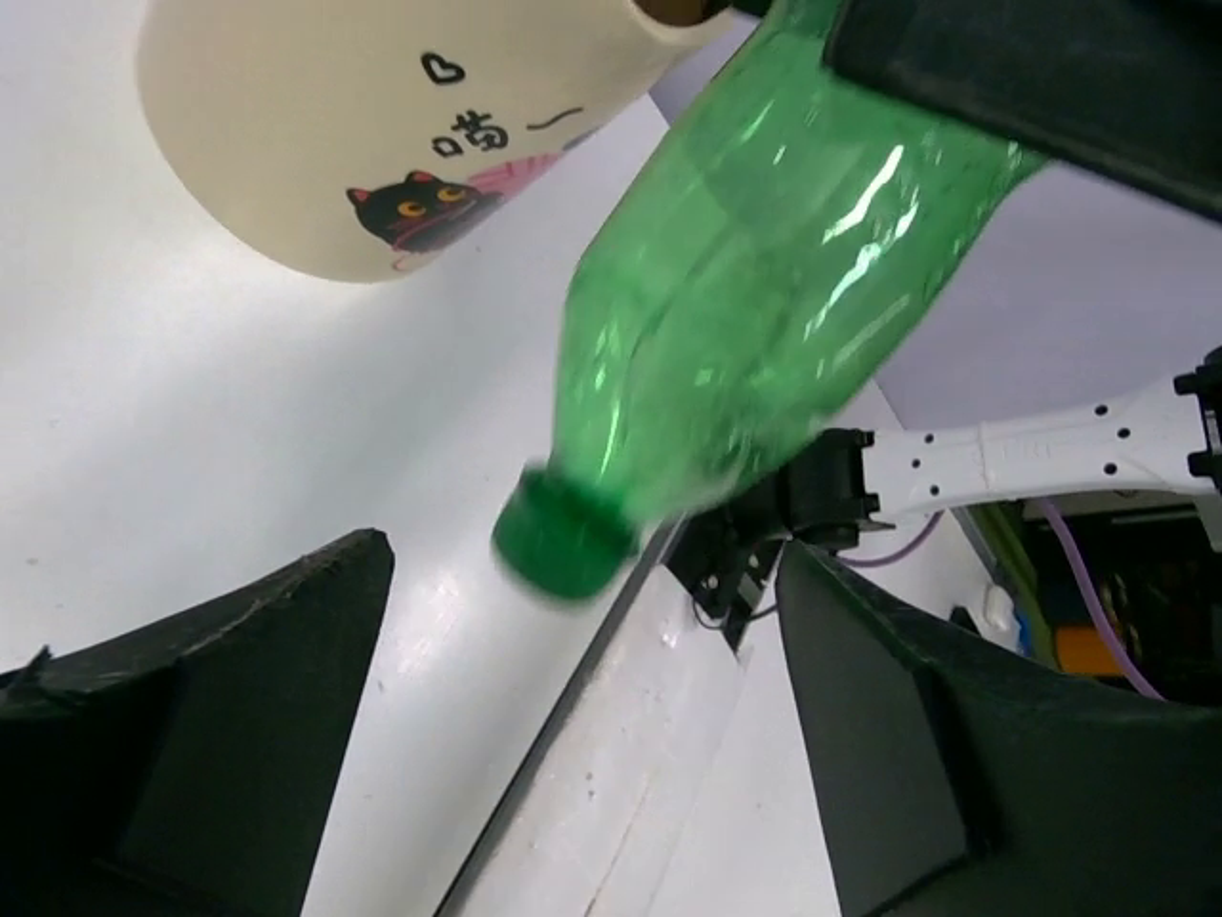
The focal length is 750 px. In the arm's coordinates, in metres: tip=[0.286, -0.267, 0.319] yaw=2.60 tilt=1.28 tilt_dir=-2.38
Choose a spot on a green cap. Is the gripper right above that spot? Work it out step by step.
Green cap: pixel (562, 535)
Spot straight below the gripper: (576, 550)
Error right in the image ≈ -0.002 m
Error up in the image ≈ 0.002 m
Image right, in the arm's axes = (cos(yaw), sin(yaw)) = (cos(2.60), sin(2.60)) = (-0.857, 0.516)
Image up, in the arm's axes = (-sin(yaw), cos(yaw)) = (-0.516, -0.857)
Move = error right · image right + error up · image up = -0.002 · (-0.857, 0.516) + 0.002 · (-0.516, -0.857) = (0.001, -0.003) m
New position = tip + move = (0.286, -0.267) + (0.001, -0.003) = (0.287, -0.270) m
Distance to move = √(0.001² + (-0.003)²) = 0.003 m
Lined up (within 0.02 m)? 0.003 < 0.02, so yes
